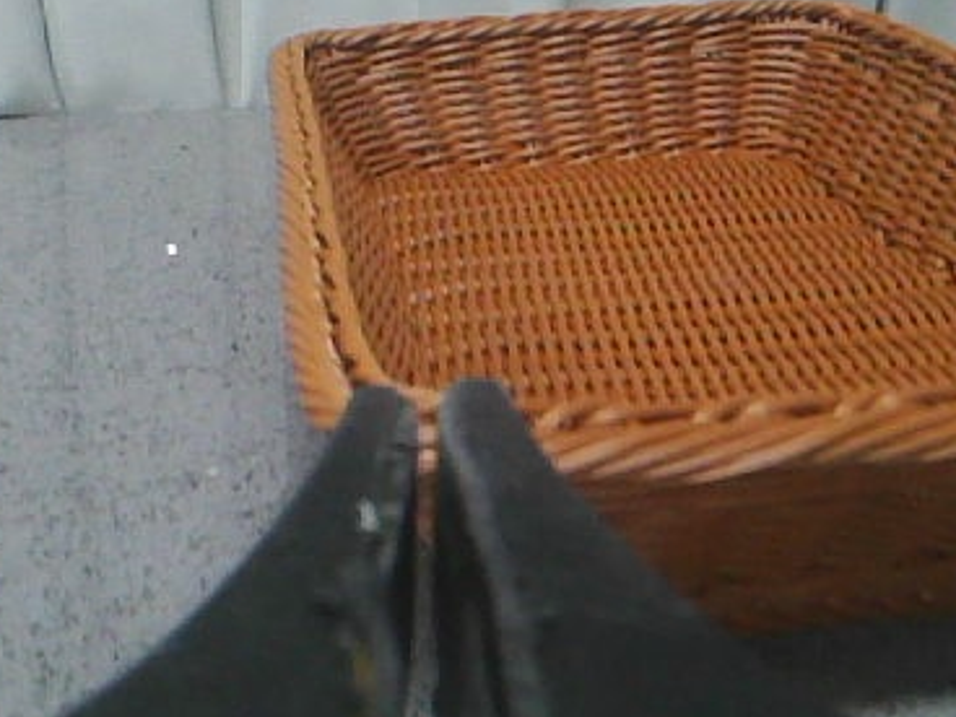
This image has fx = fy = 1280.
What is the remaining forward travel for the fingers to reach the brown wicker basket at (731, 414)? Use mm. 89
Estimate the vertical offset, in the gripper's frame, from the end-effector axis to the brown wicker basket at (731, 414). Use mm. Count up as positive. -41
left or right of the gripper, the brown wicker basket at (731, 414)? right
